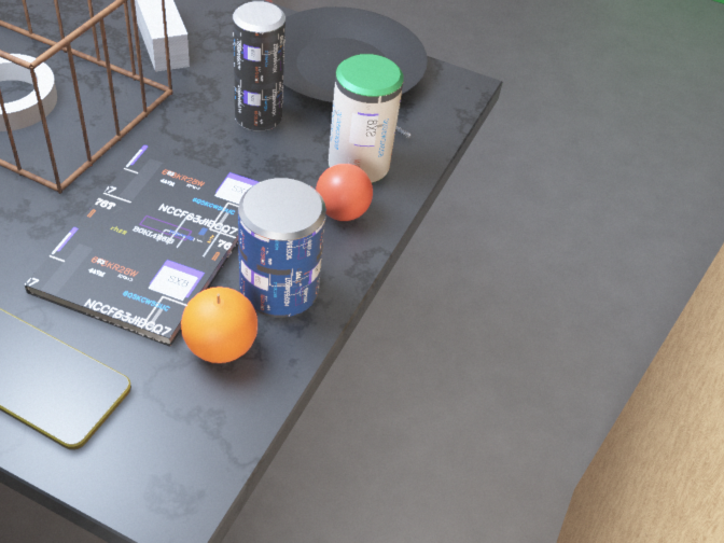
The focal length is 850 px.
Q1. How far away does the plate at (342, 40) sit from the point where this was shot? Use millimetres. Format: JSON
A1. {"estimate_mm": 1065}

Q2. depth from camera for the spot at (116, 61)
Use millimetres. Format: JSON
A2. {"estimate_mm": 999}

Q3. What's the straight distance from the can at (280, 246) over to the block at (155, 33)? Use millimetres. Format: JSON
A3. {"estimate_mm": 410}

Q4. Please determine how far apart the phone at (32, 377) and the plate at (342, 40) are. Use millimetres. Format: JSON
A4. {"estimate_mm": 586}

